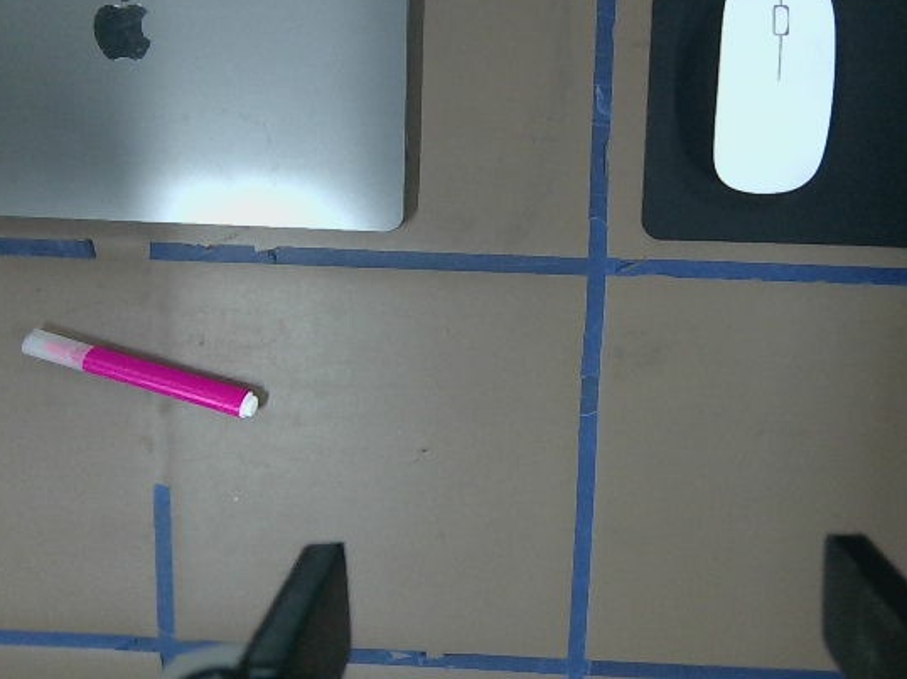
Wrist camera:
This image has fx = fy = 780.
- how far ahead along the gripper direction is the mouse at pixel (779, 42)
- approx. 9.8 in
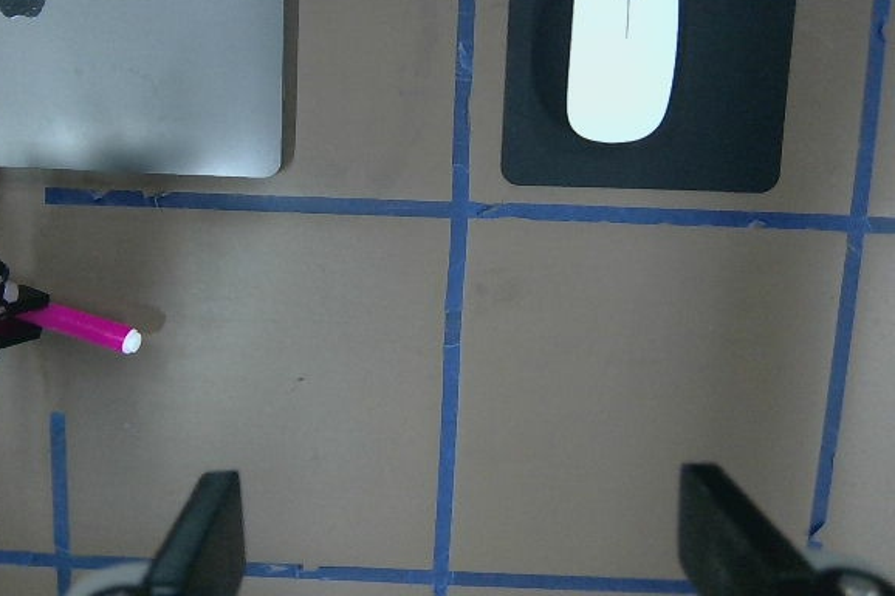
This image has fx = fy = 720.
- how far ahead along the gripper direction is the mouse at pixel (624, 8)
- approx. 9.8 in
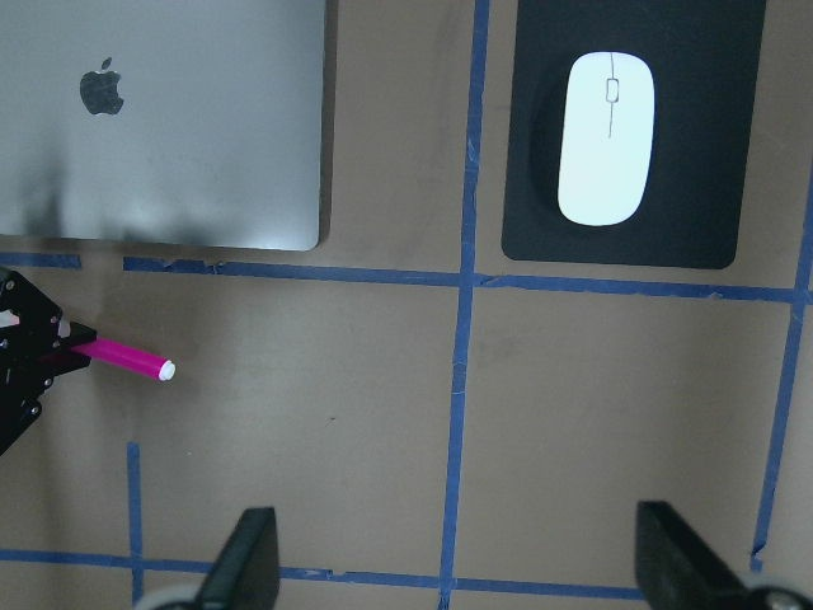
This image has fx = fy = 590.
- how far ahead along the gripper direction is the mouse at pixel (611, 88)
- approx. 9.4 in
